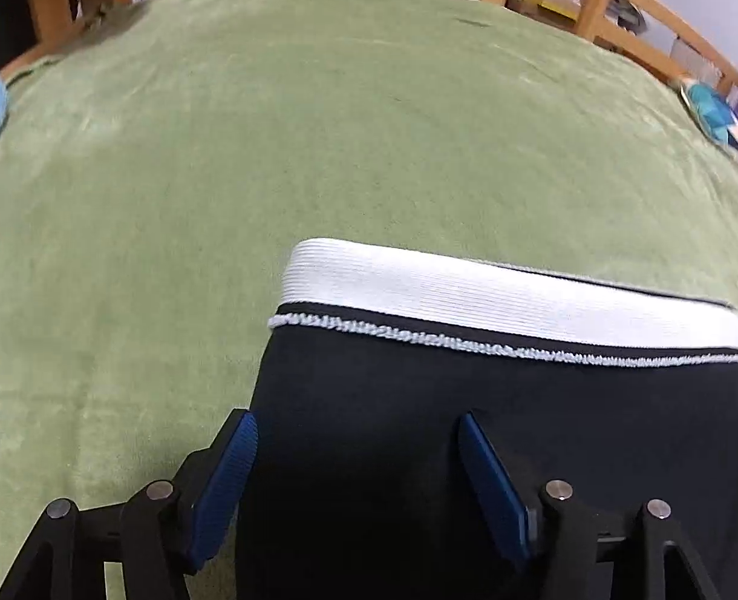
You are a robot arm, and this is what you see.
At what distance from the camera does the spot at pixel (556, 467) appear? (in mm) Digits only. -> 113
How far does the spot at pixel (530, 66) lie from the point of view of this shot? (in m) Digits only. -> 0.430
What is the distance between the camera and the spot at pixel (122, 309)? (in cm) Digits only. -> 15.6
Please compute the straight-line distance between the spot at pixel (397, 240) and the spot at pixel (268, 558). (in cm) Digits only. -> 16.3
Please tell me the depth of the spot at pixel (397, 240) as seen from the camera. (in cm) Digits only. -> 20.1
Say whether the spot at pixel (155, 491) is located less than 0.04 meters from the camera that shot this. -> No.
